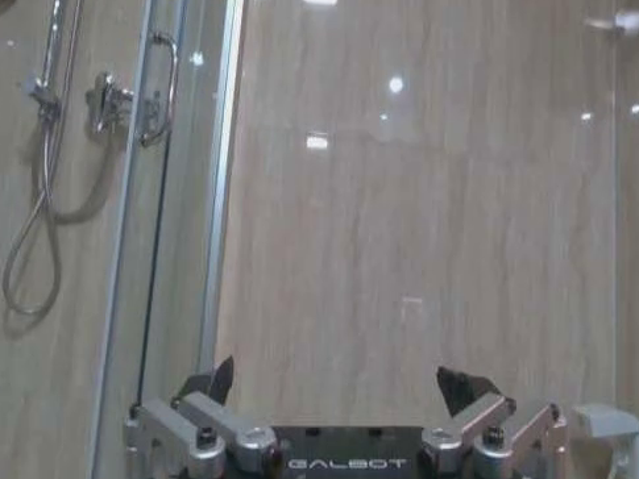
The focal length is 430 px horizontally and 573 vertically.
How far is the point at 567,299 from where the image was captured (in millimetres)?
1100

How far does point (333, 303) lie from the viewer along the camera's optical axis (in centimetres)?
107.5

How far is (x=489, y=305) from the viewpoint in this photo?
1093 millimetres

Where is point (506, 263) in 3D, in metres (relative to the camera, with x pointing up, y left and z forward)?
(-0.048, -0.482, 1.111)

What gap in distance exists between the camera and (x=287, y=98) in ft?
3.81

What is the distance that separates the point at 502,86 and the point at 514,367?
22.34 inches

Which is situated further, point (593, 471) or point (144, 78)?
point (593, 471)

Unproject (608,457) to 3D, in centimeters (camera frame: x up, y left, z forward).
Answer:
(-39.5, -69.3, 102.1)

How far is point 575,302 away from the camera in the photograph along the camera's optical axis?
1.10m

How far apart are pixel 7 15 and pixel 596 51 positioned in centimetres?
162.2

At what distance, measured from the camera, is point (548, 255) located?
3.660 feet

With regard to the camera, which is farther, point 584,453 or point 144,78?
point 584,453

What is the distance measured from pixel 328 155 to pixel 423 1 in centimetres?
43.1

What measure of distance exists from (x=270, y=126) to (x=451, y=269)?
55.4 centimetres

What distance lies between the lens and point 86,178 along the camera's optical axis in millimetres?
1114

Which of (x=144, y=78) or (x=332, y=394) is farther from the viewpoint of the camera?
(x=332, y=394)

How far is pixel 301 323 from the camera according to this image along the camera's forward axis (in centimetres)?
106.4

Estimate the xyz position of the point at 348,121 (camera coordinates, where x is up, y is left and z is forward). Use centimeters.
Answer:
(23.8, -7.2, 115.6)

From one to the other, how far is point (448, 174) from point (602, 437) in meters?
0.58

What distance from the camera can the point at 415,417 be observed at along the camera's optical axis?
1.03m

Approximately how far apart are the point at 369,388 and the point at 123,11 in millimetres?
1007
